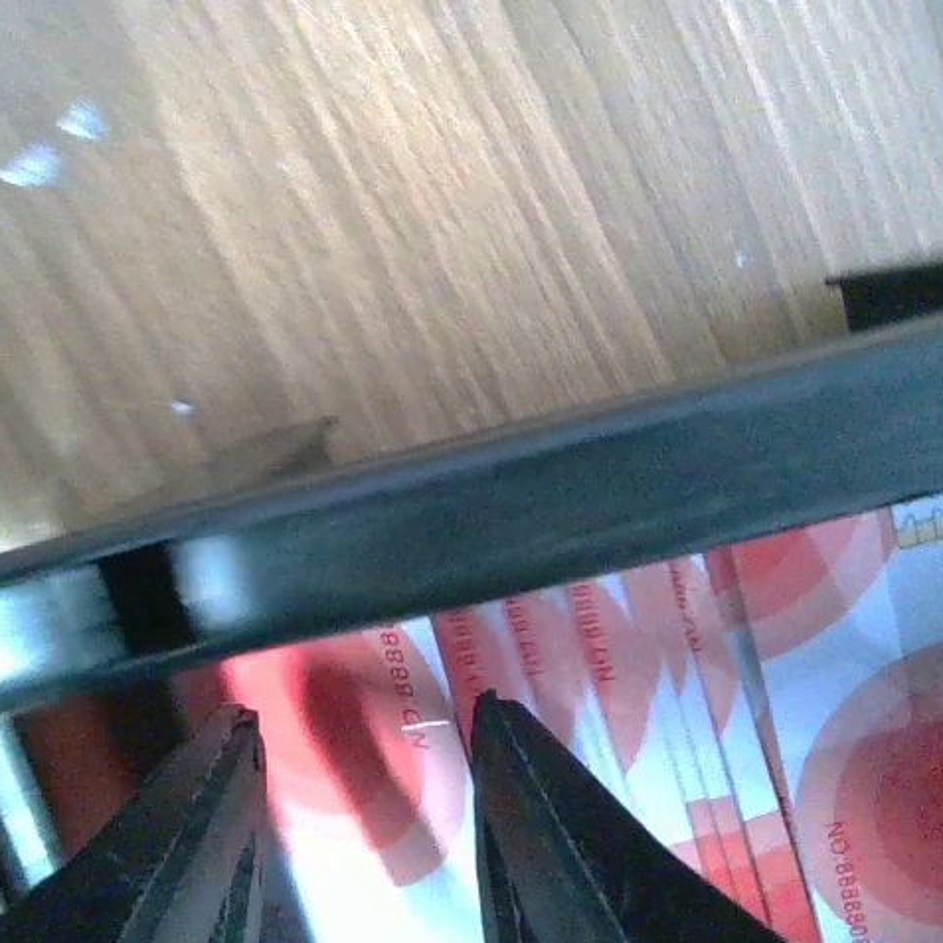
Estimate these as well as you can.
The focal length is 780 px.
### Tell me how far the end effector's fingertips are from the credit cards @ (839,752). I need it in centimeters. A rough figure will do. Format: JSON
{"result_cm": 7}

